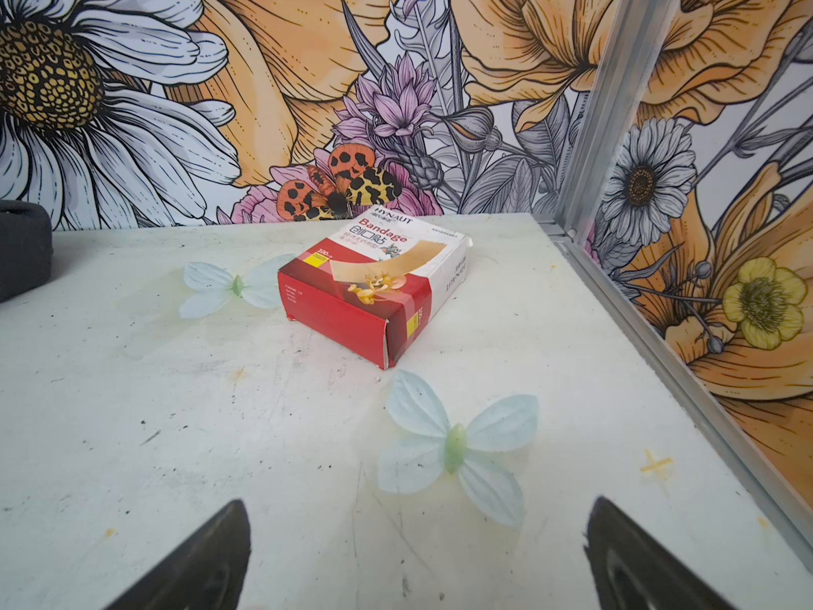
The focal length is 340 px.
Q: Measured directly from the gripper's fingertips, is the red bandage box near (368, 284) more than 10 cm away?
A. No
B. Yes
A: B
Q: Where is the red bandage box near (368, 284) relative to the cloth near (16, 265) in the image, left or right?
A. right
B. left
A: A
